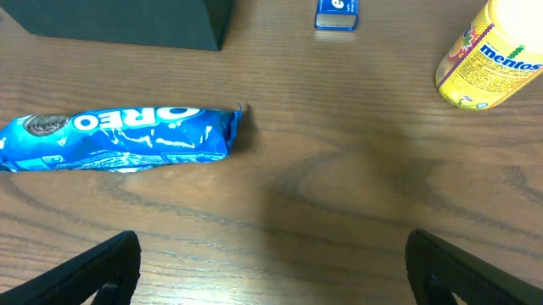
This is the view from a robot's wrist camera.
<question>Tell me which is closer to the gripper: the small blue packet at (336, 17) or the blue snack packet at (125, 140).</question>
<answer>the blue snack packet</answer>
